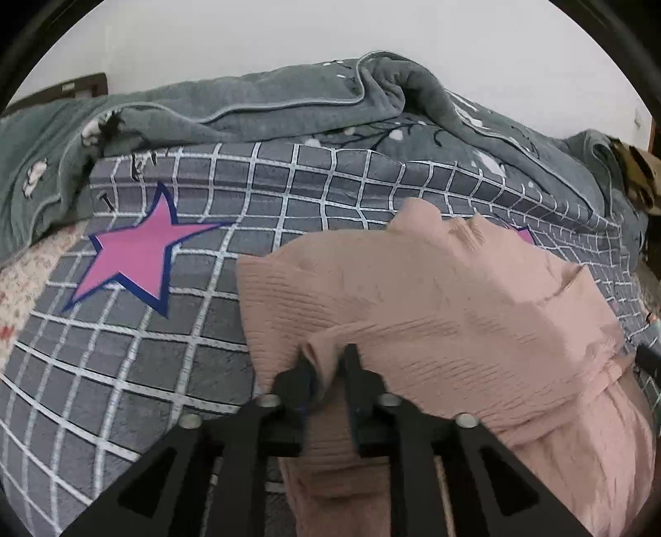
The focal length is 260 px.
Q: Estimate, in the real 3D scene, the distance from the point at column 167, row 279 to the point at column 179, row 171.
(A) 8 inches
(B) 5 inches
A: (B)
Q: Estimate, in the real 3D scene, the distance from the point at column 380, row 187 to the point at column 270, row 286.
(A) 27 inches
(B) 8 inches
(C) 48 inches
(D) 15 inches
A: (B)
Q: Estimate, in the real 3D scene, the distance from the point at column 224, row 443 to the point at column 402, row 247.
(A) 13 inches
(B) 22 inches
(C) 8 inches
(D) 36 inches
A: (C)
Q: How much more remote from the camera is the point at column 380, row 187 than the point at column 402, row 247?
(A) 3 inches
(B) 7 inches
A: (A)
